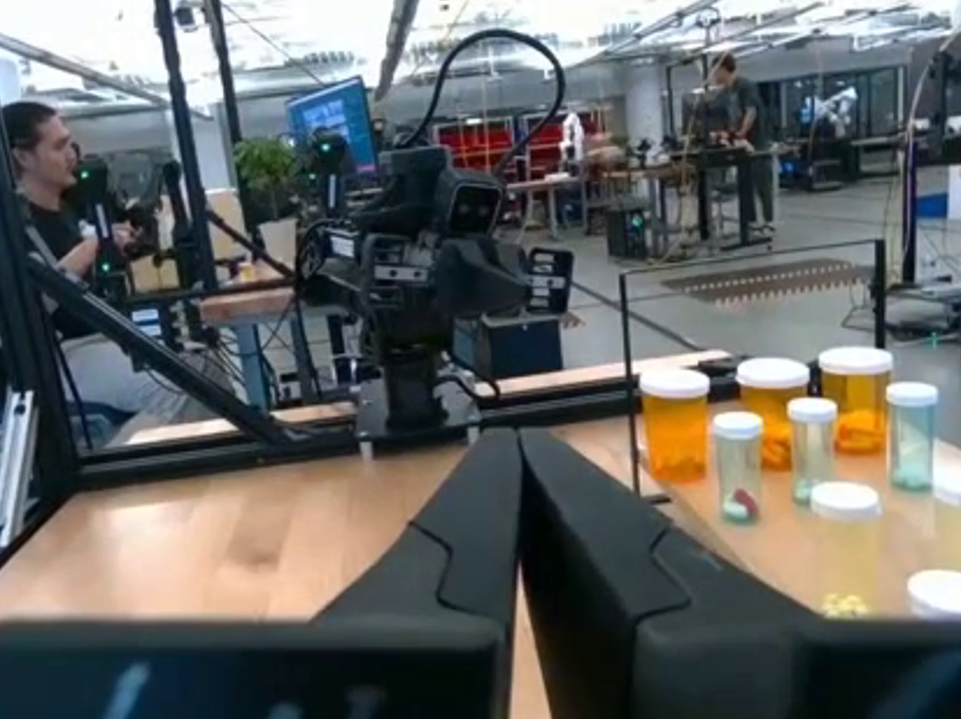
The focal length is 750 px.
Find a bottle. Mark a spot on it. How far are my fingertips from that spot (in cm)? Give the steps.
Where the fingertips would meet: at (521, 458), depth ~ 10.9 cm
Bottle: at (908, 396), depth ~ 45.4 cm
Forward = object depth - fingertip depth = 45.4 - 10.9 = 34.5 cm
Right of the fingertips ~ 27.0 cm
Down from the fingertips ~ 2.2 cm
Total distance = sqrt(forward**2 + right**2 + down**2) = sqrt(34.5**2 + 27.0**2 + 2.2**2) = 43.9 cm
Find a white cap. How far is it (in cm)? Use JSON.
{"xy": [950, 594], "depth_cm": 32.8}
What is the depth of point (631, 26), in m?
4.696
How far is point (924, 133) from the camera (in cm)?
379.2
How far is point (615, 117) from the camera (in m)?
4.851
